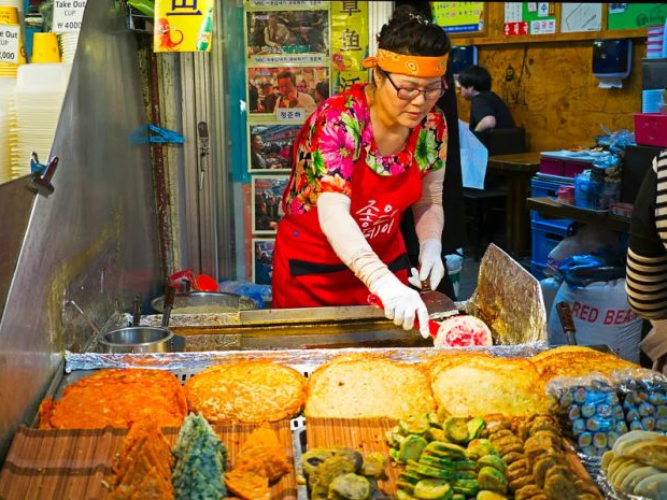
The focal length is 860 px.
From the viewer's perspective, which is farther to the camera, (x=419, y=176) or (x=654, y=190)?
(x=419, y=176)

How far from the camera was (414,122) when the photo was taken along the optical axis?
311 centimetres

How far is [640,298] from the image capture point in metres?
2.32

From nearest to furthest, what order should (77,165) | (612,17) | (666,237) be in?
1. (666,237)
2. (77,165)
3. (612,17)

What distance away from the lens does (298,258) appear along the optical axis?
3517mm

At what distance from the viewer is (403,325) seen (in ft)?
8.86

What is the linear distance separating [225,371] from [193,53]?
8.98ft

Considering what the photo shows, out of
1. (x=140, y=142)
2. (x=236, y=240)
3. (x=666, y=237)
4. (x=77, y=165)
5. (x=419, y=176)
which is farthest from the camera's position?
(x=236, y=240)

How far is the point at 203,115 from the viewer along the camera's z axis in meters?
4.78

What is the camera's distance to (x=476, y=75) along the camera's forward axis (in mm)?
9062

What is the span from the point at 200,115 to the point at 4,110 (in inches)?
89.9

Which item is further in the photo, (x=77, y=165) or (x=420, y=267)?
(x=420, y=267)

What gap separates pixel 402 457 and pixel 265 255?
10.9ft

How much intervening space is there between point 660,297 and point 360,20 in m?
2.89

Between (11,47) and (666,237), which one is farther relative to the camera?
(11,47)

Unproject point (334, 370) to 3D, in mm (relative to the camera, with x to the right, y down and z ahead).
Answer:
(1, 334, 2371)

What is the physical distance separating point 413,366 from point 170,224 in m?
2.70

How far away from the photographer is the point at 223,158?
16.2ft

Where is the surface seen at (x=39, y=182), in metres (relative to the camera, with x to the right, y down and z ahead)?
(-0.77, -0.18, 2.24)

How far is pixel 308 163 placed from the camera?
10.5 feet

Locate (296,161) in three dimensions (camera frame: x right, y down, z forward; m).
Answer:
(-0.15, -0.35, 3.43)

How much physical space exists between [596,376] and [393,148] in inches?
58.2

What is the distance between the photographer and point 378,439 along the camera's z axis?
1.99 m
